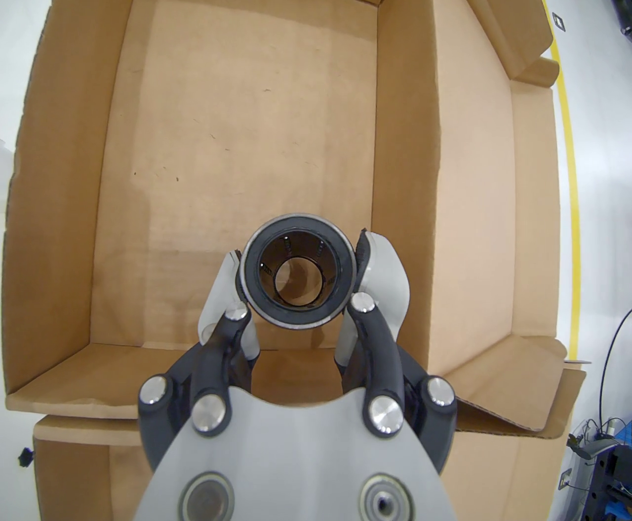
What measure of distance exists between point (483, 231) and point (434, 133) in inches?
3.57

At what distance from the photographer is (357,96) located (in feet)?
0.643

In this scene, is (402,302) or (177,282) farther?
(177,282)

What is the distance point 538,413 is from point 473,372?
1.58 inches

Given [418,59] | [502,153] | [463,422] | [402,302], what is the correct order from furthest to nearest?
[502,153], [418,59], [463,422], [402,302]

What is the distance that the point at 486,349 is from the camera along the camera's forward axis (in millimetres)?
195

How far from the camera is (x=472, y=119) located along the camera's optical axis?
166 millimetres

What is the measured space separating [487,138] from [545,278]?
194 millimetres

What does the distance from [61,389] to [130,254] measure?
86 millimetres

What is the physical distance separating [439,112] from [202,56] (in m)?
0.175

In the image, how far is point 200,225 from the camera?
0.170 metres

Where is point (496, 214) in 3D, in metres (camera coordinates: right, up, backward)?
(0.168, 0.032, -0.203)

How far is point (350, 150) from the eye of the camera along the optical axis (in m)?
0.194

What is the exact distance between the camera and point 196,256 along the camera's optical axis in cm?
17.0

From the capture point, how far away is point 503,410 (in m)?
0.121

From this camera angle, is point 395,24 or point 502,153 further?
point 502,153

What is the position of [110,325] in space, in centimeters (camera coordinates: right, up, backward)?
(-13.7, -5.1, -15.6)

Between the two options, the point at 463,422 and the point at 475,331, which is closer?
the point at 463,422

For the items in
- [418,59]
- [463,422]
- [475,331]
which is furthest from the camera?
[475,331]

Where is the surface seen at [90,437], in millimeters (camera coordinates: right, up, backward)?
(-99, -85, -96)

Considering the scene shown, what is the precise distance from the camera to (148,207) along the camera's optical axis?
0.163 metres

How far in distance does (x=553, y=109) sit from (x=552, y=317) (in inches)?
10.22

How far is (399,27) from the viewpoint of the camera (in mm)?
172
